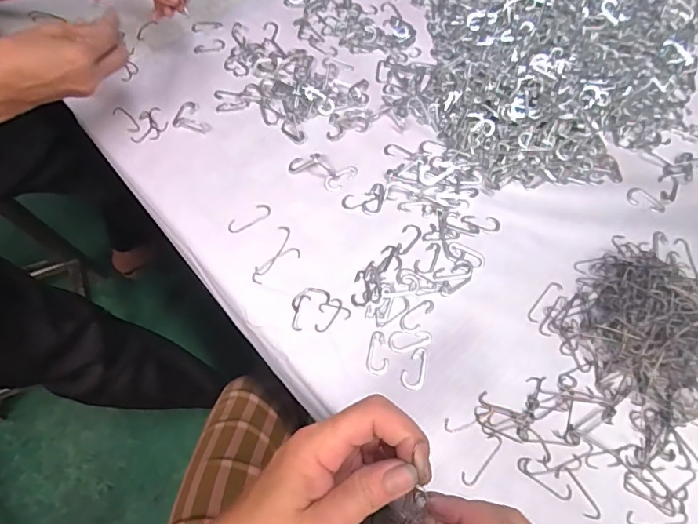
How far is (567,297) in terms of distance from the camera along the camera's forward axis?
429 mm

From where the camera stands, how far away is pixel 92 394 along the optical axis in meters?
0.792

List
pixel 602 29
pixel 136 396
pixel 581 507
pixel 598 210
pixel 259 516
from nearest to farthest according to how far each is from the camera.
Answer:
pixel 259 516 → pixel 581 507 → pixel 598 210 → pixel 602 29 → pixel 136 396

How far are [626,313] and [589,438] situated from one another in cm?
10.7

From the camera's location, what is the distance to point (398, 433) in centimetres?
23.8

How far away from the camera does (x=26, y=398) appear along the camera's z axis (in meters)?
1.151

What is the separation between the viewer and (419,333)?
0.416 meters

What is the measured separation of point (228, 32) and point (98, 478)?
1002 mm

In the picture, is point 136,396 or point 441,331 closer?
point 441,331

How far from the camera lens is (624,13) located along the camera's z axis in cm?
57.6

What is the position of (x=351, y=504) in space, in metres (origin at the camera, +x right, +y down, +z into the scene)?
(0.001, 0.118, 0.233)

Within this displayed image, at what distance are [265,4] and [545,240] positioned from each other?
0.441m

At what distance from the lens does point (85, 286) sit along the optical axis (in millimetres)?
1170

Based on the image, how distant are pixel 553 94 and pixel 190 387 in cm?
80.3

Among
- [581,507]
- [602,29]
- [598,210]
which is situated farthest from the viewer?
[602,29]

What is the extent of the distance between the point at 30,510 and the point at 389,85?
3.795ft

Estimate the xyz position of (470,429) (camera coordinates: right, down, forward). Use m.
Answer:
(0.096, 0.133, 0.381)

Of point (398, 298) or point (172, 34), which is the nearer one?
point (398, 298)

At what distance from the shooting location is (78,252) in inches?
46.74

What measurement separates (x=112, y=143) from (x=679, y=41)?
2.139ft

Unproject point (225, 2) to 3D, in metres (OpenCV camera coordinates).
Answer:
(-0.155, -0.325, 0.600)

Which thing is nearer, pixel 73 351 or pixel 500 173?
pixel 500 173

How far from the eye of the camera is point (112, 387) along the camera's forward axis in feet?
2.676
